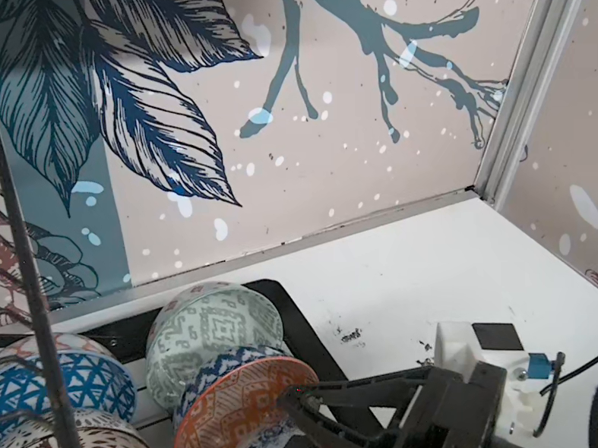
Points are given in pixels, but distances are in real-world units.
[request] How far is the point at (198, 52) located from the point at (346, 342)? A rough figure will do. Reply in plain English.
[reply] The distance separating the point at (198, 52) and the point at (346, 342) is roughly 31 cm.
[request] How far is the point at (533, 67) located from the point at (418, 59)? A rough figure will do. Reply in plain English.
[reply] The distance separating the point at (533, 67) and the point at (418, 59) is roughly 19 cm.
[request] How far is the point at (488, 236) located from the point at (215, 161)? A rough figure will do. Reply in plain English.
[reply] The distance separating the point at (488, 236) and the point at (215, 161) is roughly 39 cm.
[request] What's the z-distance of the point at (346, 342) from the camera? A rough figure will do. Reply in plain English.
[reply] The point at (346, 342) is at a depth of 53 cm.
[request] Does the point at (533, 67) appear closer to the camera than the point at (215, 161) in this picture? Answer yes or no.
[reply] No
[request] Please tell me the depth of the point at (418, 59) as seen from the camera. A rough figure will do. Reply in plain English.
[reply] The estimated depth of the point at (418, 59) from the camera is 65 cm.
